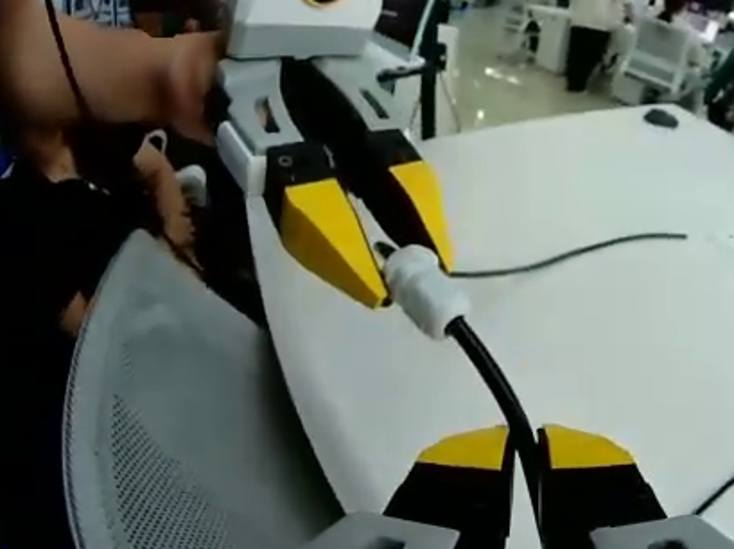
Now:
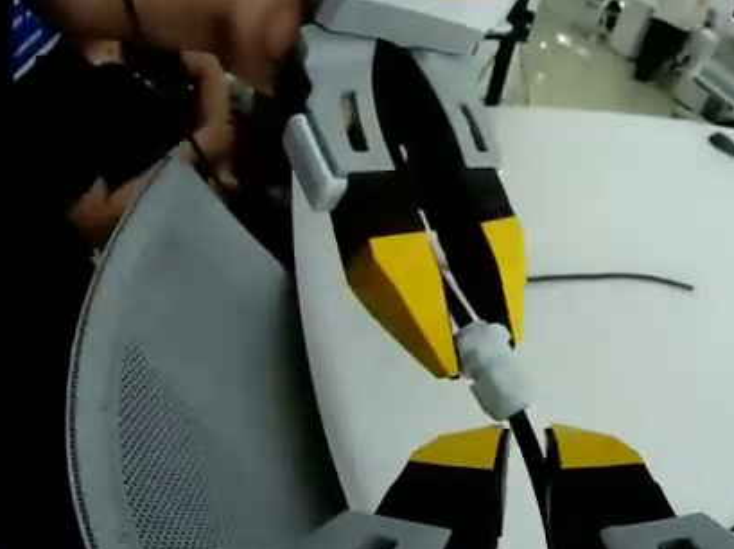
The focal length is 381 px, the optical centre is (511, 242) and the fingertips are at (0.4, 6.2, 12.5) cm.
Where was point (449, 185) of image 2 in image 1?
[360, 151]
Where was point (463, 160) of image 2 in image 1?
[367, 126]
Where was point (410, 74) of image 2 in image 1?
[313, 77]
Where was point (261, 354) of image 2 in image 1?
[249, 410]
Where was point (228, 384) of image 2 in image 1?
[220, 432]
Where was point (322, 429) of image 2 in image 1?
[320, 460]
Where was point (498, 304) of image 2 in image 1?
[420, 236]
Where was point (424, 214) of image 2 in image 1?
[343, 183]
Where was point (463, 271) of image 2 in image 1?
[385, 218]
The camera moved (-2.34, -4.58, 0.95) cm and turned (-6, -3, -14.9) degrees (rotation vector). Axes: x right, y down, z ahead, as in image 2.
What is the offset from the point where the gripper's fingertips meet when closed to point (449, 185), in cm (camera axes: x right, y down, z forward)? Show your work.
Match in image 1: (360, 151)
Lens distortion: too large to triangulate
Depth by eye ≈ 14.2 cm
Right of the camera = (x - centre x) × depth / focal length = (449 - 511) × 14.2 / 381 = -2.3 cm
Down from the camera = (y - centre y) × depth / focal length = (185 - 242) × 14.2 / 381 = -2.1 cm
Offset = (right, down, depth) - fingertips = (-2.3, -2.1, 14.2) - (0.4, 6.2, 12.5) = (-2.7, -8.3, 1.7) cm
If I closed now, would that point be between the fingertips? no
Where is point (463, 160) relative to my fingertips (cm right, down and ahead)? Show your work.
Match in image 1: (367, 126)
Lens distortion: too large to triangulate
Depth by eye ≈ 13.9 cm
Right of the camera = (x - centre x) × depth / focal length = (463 - 511) × 13.9 / 381 = -1.8 cm
Down from the camera = (y - centre y) × depth / focal length = (160 - 242) × 13.9 / 381 = -3.0 cm
Offset = (right, down, depth) - fingertips = (-1.8, -3.0, 13.9) - (0.4, 6.2, 12.5) = (-2.2, -9.2, 1.4) cm
If I closed now, would that point be between the fingertips? no
